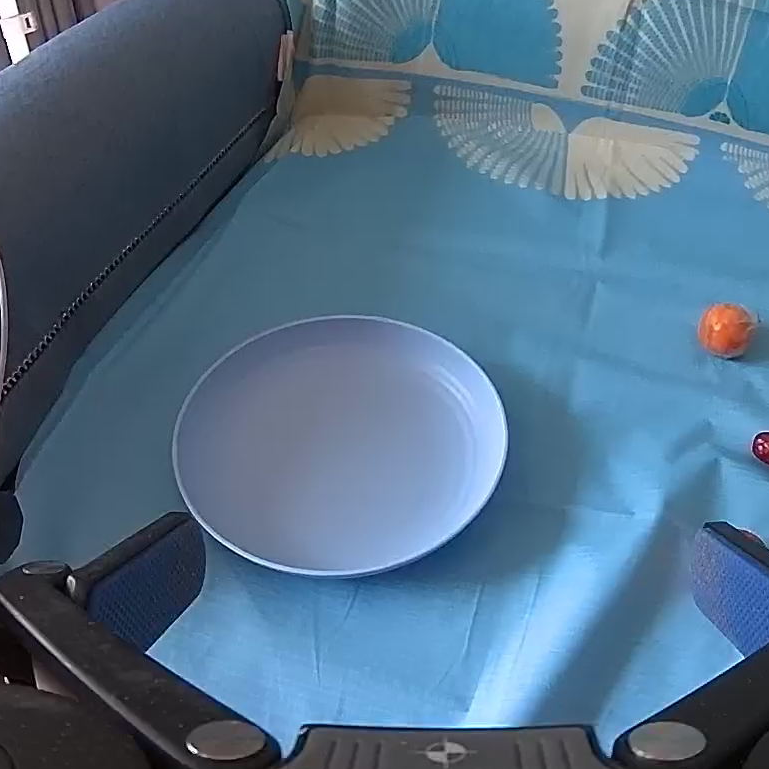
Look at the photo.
The blue sofa armrest at (54, 199) needs to end up where the pale blue plate at (254, 508) is; how far left/right, up/down and forward/back should it go by the camera's axes? In millimetres, please.
Answer: right by 157, down by 189, back by 46
Is the pale blue plate at (254, 508) over 100 mm across? Yes or no?
Answer: yes
